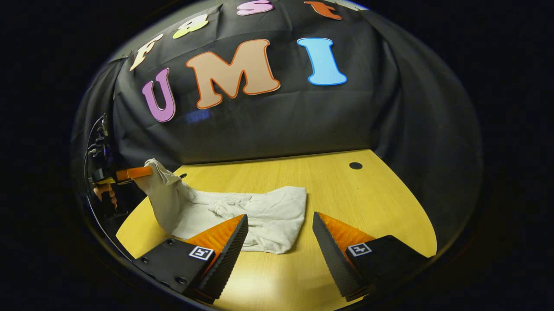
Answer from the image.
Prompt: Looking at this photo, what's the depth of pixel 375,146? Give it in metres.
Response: It's about 0.585 meters away.

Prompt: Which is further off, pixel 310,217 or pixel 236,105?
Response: pixel 236,105

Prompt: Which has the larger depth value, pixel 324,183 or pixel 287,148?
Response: Looks like pixel 287,148.

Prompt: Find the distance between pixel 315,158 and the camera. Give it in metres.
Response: It's about 0.627 meters away.

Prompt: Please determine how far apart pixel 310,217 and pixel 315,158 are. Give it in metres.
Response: My estimate is 0.357 meters.

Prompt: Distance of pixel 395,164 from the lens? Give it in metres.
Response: It's about 0.590 meters away.

